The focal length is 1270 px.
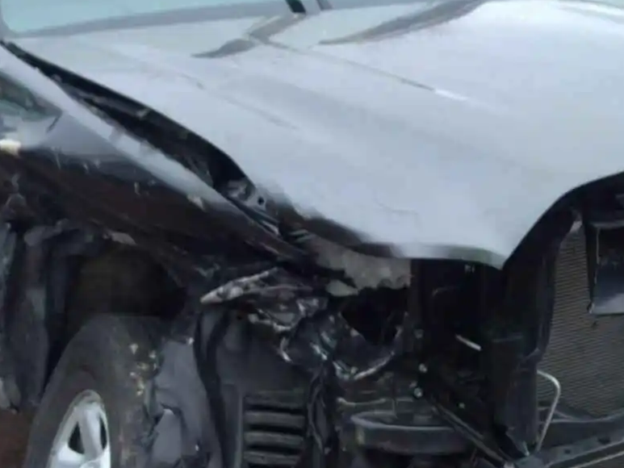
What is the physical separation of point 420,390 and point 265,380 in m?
0.29

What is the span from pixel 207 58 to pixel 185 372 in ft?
2.53

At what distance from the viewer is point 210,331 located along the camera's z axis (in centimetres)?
240

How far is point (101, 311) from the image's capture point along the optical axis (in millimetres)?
2973

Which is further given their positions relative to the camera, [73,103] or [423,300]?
[73,103]

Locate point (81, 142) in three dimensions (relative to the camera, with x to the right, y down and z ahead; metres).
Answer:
(-0.46, -0.18, 2.52)

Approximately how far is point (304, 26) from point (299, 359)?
3.79 feet

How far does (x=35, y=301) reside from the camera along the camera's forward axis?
3036 mm

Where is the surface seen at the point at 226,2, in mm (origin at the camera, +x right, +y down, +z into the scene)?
(-227, -614, 3368)

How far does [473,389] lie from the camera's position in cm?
225

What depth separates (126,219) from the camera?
2.48 m

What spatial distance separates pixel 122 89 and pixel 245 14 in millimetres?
841

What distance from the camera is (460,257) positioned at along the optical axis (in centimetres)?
192

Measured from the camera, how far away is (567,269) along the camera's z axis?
2.38 metres

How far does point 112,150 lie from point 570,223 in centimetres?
88

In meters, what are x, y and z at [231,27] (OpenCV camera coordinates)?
(-0.20, -0.52, 3.18)

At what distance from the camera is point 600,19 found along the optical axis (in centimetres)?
317

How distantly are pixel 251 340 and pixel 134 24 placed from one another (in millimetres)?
1161

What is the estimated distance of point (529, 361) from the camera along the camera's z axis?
217 centimetres
